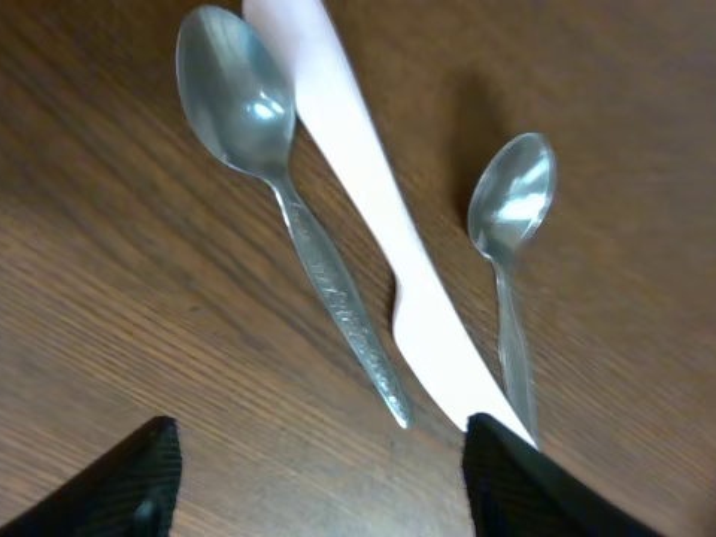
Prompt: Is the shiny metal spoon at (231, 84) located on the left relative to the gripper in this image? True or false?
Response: True.

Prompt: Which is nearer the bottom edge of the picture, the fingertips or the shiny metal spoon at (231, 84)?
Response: The fingertips are nearer the bottom of the picture than the shiny metal spoon at (231, 84).

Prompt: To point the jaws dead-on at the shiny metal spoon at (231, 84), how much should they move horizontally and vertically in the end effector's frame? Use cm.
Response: To center the shiny metal spoon at (231, 84) on the tool axis, the gripper moves 2.2 cm to the left and 6.1 cm up.

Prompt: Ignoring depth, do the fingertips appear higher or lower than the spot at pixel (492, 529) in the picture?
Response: The fingertips are higher in the picture.

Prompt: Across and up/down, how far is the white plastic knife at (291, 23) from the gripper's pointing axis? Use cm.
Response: Move the gripper 0.8 cm to the left and 7.5 cm up.

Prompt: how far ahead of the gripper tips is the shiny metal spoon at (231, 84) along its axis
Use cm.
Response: 5.4 cm along the approach axis.

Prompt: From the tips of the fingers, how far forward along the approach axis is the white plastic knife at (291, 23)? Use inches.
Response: 3.0 in along the approach axis.

